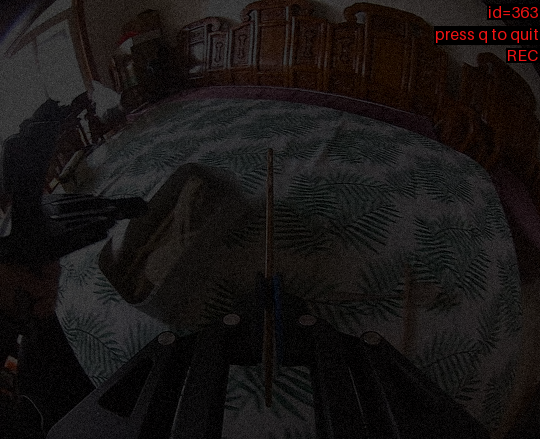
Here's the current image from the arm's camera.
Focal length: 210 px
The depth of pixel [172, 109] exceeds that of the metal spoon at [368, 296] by 48.7 centimetres.
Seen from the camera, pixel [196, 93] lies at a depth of 120.7 centimetres.
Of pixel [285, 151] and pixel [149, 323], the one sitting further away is pixel [285, 151].
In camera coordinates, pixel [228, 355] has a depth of 6.6 centimetres.
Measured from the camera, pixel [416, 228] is 25.4 centimetres away.
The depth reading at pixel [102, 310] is 21.0 centimetres.
